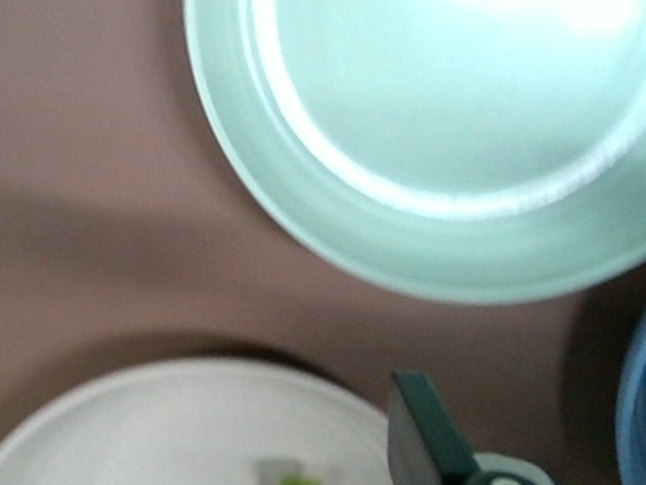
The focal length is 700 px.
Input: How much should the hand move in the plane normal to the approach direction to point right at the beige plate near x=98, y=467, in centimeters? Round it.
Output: You'd move 4 centimeters to the left and 7 centimeters down.
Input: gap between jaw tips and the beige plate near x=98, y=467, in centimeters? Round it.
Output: 13 centimeters in a straight line.
